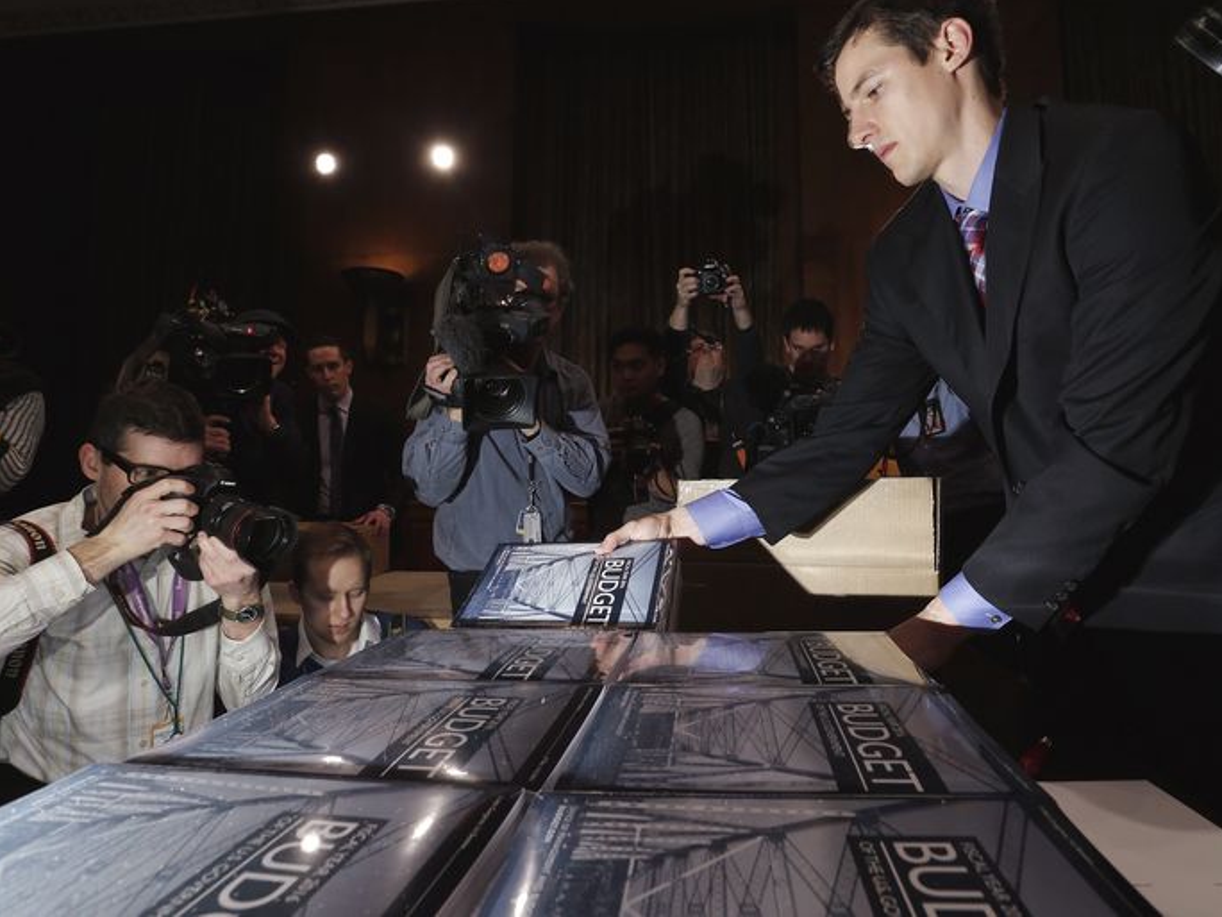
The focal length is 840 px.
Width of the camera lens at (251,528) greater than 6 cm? Yes.
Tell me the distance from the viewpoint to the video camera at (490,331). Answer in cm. 151.0 cm.
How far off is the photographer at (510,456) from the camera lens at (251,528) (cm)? 73.4 cm.
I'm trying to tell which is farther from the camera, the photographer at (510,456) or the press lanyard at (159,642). The photographer.
